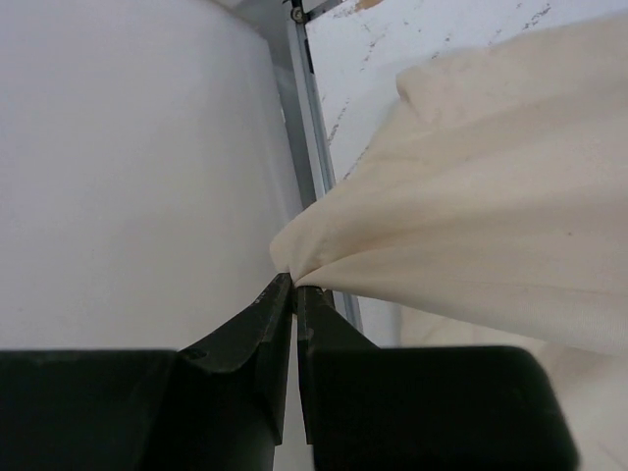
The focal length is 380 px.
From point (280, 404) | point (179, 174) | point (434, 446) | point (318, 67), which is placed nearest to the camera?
point (434, 446)

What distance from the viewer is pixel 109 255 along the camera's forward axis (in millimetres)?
209

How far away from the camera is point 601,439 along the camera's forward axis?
23.0 cm

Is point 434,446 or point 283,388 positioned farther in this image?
point 283,388

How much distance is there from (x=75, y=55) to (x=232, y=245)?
150 mm

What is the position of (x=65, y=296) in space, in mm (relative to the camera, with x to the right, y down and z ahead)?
(-119, 28, 187)

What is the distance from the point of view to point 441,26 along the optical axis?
0.243 meters

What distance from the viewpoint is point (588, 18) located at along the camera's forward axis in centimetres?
20.5

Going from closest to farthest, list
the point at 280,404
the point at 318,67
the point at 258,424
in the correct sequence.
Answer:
the point at 258,424
the point at 280,404
the point at 318,67

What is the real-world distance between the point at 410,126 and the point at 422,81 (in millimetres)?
31

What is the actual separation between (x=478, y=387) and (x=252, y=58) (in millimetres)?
366

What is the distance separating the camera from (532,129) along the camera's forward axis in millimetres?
224

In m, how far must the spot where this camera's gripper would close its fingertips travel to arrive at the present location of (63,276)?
0.122

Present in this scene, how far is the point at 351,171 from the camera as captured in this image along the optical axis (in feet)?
0.934

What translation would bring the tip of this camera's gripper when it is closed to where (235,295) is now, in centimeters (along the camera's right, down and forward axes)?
(-4.7, 2.4, 13.2)

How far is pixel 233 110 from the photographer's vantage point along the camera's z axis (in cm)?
31.3

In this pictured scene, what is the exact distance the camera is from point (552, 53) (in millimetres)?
217

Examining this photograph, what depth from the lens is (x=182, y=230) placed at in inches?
9.92

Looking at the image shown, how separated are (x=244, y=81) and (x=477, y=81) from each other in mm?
190

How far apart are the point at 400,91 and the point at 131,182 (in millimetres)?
182

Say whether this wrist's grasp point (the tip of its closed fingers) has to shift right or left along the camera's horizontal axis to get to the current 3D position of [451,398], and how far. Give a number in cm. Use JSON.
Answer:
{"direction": "right", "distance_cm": 1.7}

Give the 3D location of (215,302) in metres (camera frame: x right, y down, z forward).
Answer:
(-0.063, 0.043, 0.265)

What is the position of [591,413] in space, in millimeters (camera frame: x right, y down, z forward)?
(175, 106, 233)

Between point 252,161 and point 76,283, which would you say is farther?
point 252,161

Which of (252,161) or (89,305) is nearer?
(89,305)

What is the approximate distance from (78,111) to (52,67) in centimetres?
2.4

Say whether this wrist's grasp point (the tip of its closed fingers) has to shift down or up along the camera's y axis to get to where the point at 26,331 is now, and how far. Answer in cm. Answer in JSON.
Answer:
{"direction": "down", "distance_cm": 2.4}
